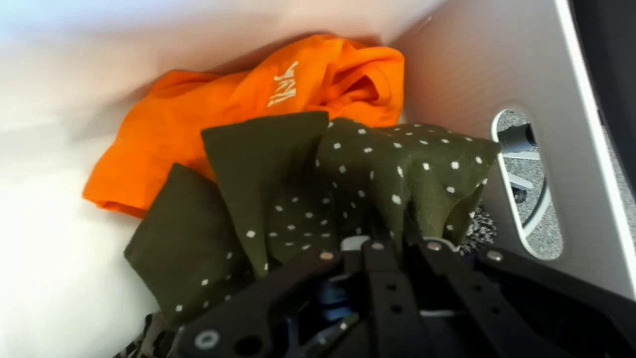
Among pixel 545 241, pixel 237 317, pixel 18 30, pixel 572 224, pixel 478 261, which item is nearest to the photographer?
pixel 237 317

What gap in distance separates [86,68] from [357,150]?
0.560 feet

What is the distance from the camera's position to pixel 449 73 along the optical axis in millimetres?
265

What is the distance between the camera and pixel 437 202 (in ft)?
0.50

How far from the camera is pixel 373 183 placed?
15.0 cm

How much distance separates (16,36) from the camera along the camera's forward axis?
166mm

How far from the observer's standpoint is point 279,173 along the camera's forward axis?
0.17m

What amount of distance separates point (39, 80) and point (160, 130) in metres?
0.07

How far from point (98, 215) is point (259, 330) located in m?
0.22

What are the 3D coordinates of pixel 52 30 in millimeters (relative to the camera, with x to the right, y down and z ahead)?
(-124, -70, 170)

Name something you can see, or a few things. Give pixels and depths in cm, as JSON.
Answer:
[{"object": "dotted olive sock", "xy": [298, 189], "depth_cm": 17.9}, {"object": "orange cloth", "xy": [249, 104], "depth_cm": 23.5}]

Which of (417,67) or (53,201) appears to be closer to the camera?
(53,201)

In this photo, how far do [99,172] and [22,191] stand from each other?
67 millimetres

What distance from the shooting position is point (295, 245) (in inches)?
6.75

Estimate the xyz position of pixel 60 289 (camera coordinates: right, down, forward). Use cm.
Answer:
(-17.6, 7.4, 24.8)

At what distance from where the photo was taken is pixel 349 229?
0.551 feet

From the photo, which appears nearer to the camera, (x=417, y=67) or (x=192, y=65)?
(x=192, y=65)

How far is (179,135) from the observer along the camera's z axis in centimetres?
22.6
